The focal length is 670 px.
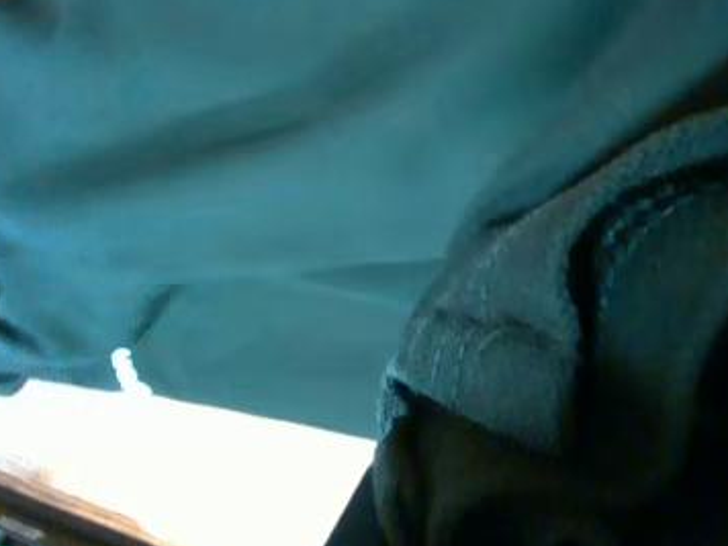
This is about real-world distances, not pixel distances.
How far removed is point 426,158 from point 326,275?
6.0 cm

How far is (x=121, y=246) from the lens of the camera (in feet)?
0.761

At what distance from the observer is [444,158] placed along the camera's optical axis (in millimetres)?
170

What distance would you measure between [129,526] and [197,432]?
5.78 inches

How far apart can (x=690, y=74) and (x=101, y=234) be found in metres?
0.186

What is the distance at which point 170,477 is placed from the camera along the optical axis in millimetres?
366

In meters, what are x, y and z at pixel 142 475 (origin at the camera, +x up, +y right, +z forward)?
(-0.113, -0.122, 0.384)

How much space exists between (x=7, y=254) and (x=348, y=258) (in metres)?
0.140

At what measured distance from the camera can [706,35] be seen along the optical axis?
0.122 m

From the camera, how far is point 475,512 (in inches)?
2.96

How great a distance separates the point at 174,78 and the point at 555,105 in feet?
0.359

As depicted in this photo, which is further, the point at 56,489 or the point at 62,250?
the point at 56,489

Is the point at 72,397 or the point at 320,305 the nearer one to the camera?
the point at 320,305

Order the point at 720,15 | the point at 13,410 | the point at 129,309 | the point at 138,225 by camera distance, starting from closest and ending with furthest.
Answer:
the point at 720,15, the point at 138,225, the point at 129,309, the point at 13,410

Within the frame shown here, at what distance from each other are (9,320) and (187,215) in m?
0.117

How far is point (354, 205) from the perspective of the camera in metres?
0.189

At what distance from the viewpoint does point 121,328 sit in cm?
27.5

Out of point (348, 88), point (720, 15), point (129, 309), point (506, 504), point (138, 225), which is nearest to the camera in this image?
point (506, 504)

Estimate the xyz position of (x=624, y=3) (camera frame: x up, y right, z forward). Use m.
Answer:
(0.057, 0.055, 0.134)

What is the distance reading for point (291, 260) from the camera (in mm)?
213

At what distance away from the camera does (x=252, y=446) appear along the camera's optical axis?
0.309 metres

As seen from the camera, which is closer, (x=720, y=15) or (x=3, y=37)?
(x=720, y=15)

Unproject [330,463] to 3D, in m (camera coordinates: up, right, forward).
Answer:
(-0.080, -0.013, 0.282)
